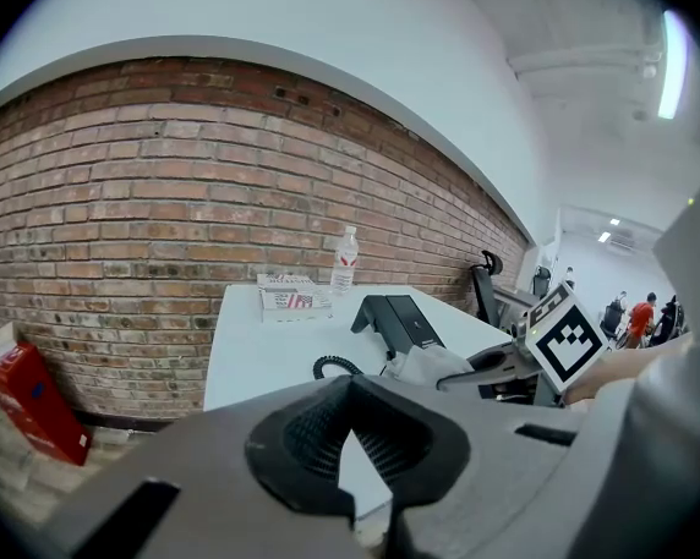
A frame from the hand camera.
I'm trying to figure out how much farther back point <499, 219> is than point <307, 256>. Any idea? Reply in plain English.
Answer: That's about 69.6 cm.
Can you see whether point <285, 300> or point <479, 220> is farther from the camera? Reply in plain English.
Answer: Point <479, 220> sits farther back.
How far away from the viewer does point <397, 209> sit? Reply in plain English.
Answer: Point <397, 209> sits about 76.3 cm away.
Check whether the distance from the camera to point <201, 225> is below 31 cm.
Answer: Nope.
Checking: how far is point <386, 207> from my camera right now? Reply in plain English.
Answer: Somewhere near 73.3 cm.
